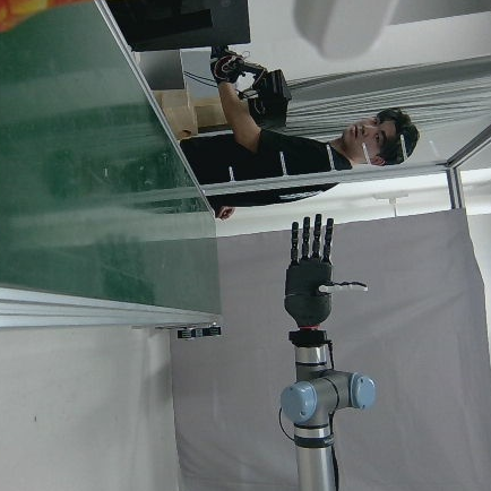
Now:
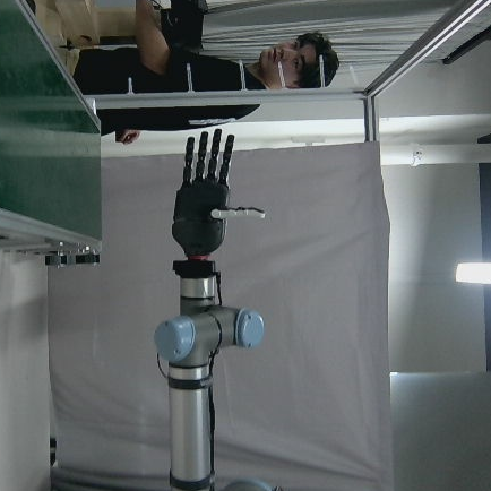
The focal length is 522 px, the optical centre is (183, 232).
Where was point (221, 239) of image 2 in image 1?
[329, 310]
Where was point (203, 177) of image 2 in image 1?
[308, 256]
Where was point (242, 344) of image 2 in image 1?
[357, 405]
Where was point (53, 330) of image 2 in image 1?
[179, 395]
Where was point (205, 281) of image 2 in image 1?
[317, 348]
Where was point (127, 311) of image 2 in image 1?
[241, 375]
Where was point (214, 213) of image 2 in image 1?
[321, 288]
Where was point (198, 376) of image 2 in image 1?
[321, 435]
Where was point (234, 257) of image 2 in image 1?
[338, 323]
